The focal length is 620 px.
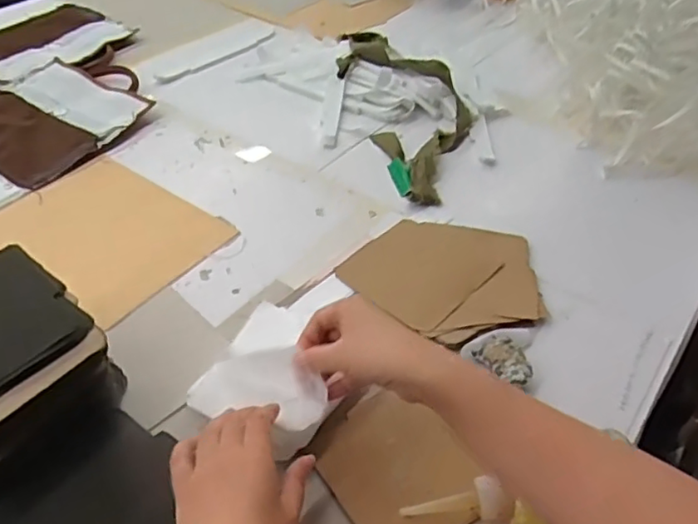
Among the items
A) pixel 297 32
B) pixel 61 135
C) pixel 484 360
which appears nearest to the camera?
pixel 484 360

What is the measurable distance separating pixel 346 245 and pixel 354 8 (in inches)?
25.49

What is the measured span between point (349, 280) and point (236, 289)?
11.8 centimetres

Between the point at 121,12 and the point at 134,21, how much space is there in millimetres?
48

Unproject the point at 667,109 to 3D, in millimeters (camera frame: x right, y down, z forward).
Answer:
(421, -202, 815)

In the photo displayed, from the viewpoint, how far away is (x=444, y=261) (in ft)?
2.153

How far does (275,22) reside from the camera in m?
1.117

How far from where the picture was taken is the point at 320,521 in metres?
0.470

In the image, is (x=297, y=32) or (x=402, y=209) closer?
(x=402, y=209)

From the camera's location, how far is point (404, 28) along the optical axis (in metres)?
1.098

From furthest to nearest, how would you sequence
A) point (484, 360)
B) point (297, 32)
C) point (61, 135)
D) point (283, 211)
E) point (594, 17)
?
point (297, 32)
point (594, 17)
point (61, 135)
point (283, 211)
point (484, 360)

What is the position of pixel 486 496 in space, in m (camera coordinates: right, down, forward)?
(0.100, 0.170, 0.449)

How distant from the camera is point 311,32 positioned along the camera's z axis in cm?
106.1

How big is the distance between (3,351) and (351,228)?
1.227ft

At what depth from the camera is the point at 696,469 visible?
56.3 cm

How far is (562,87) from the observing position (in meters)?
0.886

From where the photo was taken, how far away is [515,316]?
0.602 meters

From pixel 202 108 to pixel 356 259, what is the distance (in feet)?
1.249

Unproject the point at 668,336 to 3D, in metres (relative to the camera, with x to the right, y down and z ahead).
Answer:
(0.307, 0.072, 0.593)

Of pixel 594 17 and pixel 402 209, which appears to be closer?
pixel 402 209

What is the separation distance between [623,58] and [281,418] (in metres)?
0.710

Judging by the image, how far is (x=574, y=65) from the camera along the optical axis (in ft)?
2.944
